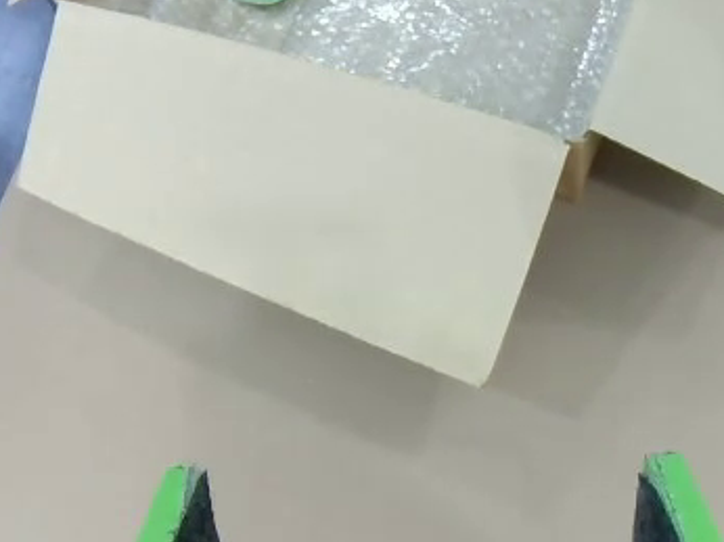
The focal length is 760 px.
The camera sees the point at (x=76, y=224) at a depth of 529 millimeters.
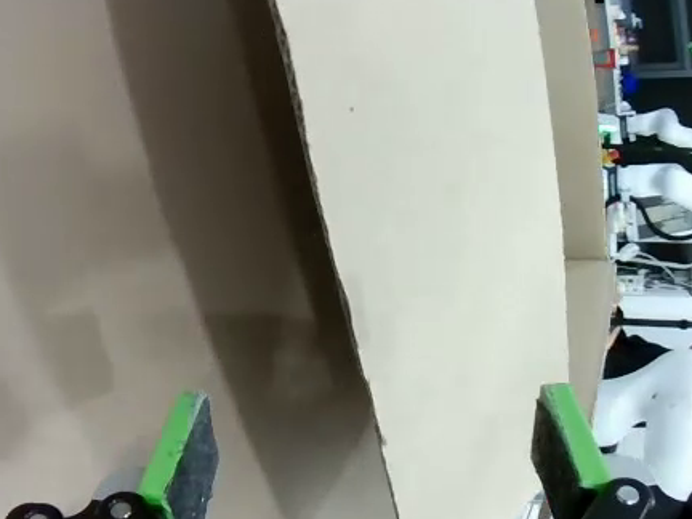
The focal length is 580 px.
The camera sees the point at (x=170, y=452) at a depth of 110 millimeters.
